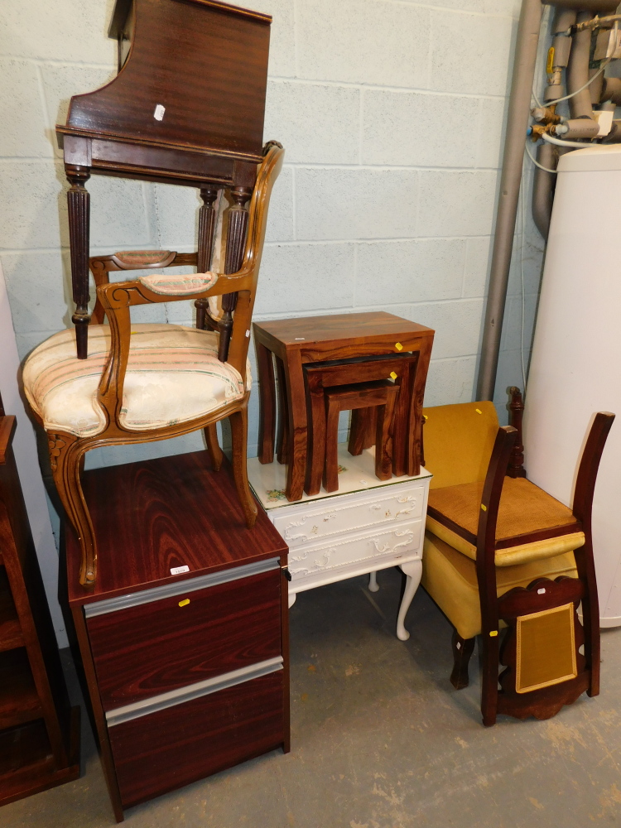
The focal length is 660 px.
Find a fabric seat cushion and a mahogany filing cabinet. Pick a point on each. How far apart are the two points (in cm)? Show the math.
Fabric seat cushion: at (149, 378), depth ~ 141.6 cm
Mahogany filing cabinet: at (180, 626), depth ~ 150.1 cm
Offset across the image ~ 56.3 cm
Depth offset = 150.1 - 141.6 = 8.5 cm
Distance = sqrt(offset across the image**2 + depth offset**2) = sqrt(56.3**2 + 8.5**2) = 56.9 cm
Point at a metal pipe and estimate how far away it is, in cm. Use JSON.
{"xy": [580, 70], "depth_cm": 207.2}
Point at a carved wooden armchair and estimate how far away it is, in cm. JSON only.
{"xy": [149, 373], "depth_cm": 141.9}
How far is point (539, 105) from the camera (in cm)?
211.5
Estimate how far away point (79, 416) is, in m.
1.352
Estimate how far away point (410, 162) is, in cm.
205.8
